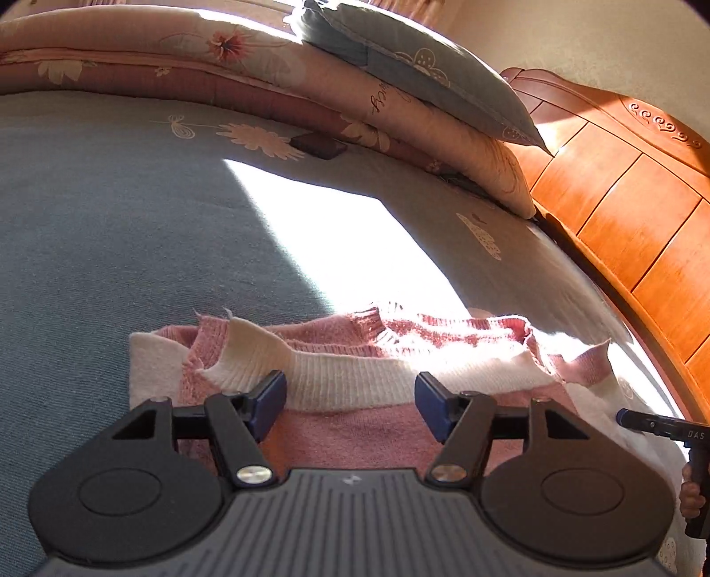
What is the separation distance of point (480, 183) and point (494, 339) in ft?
2.114

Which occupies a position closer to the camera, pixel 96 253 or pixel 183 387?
pixel 183 387

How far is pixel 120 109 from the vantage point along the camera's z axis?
37.9 cm

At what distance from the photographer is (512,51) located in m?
1.257

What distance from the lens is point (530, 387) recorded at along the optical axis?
0.756 feet

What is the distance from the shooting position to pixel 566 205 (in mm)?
882

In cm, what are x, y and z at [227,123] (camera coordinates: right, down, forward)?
(-20.9, -29.8, 47.5)

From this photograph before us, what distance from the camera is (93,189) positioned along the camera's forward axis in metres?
0.221

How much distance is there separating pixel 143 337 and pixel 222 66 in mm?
603

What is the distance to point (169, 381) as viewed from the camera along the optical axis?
134mm

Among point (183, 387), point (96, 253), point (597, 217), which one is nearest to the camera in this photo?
point (183, 387)

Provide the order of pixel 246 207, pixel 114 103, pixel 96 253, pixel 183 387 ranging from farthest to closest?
pixel 114 103 → pixel 246 207 → pixel 96 253 → pixel 183 387

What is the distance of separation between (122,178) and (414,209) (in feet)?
1.322

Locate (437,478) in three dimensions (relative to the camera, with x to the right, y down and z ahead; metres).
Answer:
(0.018, 0.037, 0.059)

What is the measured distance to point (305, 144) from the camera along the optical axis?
1.697ft

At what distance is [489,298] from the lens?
36.9cm

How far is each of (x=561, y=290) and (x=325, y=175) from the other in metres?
0.487

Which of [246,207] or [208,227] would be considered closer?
[208,227]

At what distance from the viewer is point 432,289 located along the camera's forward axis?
326mm

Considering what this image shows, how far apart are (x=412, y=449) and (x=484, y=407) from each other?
0.267ft

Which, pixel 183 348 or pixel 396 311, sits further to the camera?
pixel 396 311

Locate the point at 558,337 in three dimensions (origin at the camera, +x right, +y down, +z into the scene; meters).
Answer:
(0.283, 0.051, 0.387)

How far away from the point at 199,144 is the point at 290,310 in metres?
0.299
